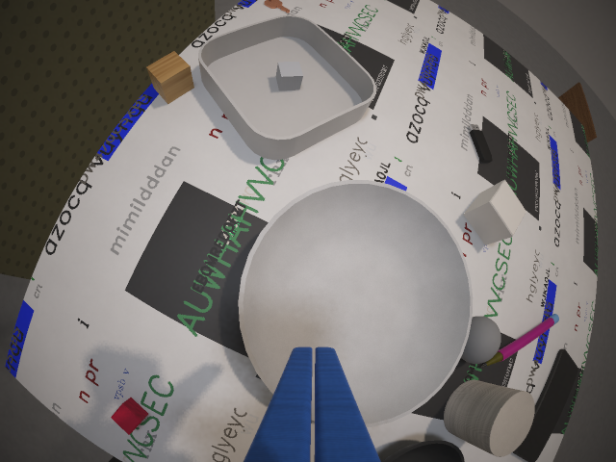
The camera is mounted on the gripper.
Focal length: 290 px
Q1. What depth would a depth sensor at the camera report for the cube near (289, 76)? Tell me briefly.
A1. 23.7 cm or so.

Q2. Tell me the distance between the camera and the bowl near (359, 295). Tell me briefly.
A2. Depth: 22.0 cm.

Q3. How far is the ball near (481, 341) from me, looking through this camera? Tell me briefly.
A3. Approximately 19.3 cm.

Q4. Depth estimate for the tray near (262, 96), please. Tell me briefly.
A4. 25.0 cm, roughly.

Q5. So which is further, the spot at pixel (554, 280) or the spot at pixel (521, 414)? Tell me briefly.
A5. I think the spot at pixel (554, 280).

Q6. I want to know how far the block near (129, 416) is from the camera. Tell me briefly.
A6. Around 15.1 cm.

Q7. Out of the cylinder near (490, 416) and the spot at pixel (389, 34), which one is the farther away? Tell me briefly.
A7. Looks like the spot at pixel (389, 34).

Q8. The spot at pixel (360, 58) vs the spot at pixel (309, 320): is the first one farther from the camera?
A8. Yes

